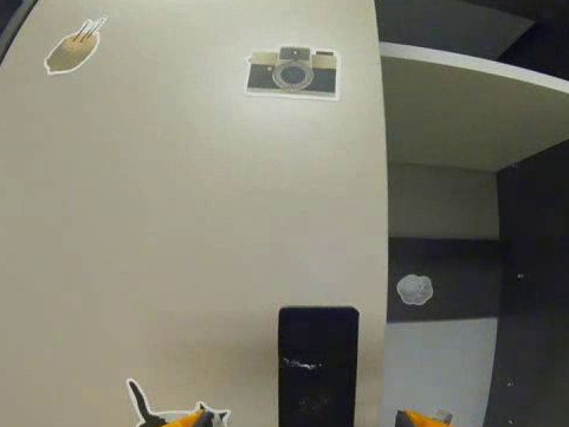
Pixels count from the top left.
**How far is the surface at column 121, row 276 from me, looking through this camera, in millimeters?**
About 162 millimeters.

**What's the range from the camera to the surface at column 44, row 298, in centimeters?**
About 16 centimeters.

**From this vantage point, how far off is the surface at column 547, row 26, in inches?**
About 12 inches.

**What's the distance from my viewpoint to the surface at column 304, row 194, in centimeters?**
About 17 centimeters.

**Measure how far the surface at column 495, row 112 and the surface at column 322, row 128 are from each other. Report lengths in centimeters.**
About 20 centimeters.

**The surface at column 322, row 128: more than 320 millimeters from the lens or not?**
Nope.

